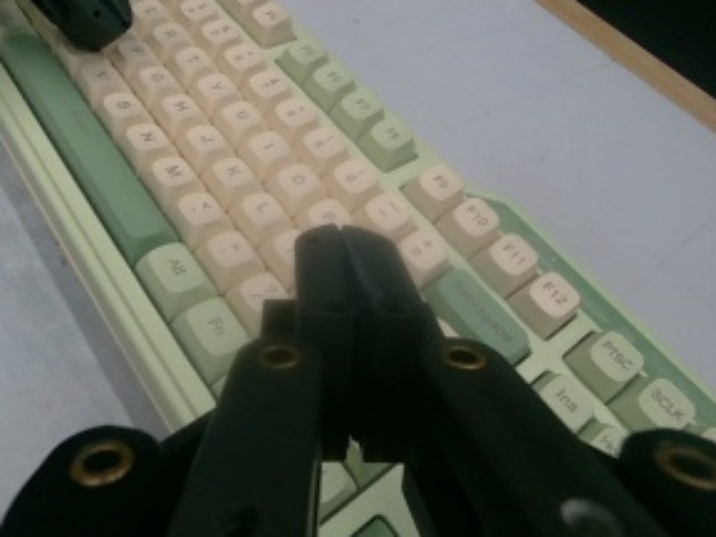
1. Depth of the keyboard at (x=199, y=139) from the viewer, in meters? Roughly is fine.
0.20 m
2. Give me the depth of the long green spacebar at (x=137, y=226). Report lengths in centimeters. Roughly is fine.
17 cm
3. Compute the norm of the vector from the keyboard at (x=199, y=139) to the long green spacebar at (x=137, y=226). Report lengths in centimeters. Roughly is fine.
5 cm
